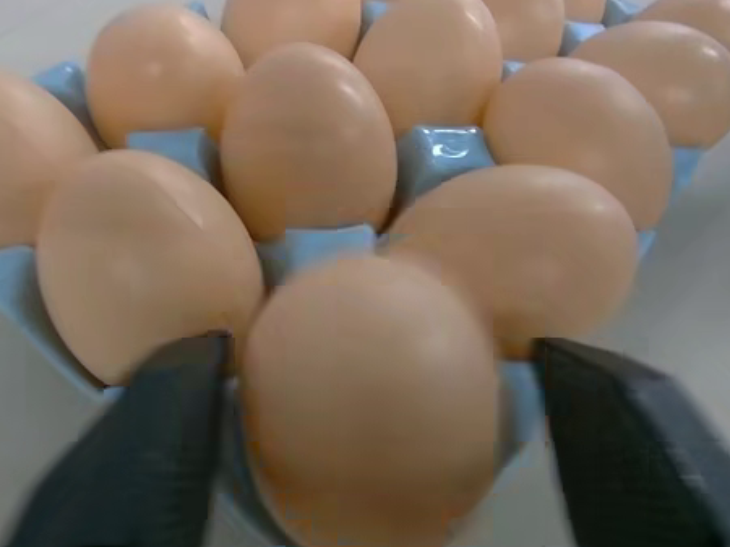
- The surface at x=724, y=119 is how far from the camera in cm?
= 17.4
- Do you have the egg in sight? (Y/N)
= Y.
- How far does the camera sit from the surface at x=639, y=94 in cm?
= 15.7
